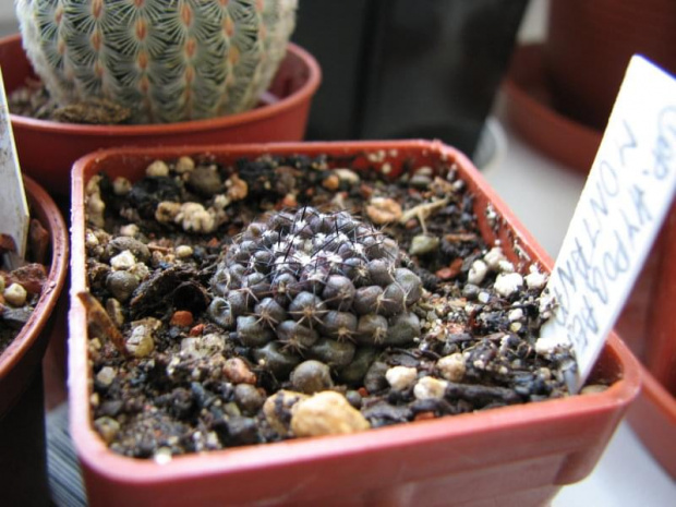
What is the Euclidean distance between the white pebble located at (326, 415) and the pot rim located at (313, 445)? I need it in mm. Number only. 6
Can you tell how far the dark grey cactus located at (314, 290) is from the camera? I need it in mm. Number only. 114
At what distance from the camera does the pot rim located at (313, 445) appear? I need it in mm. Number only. 97
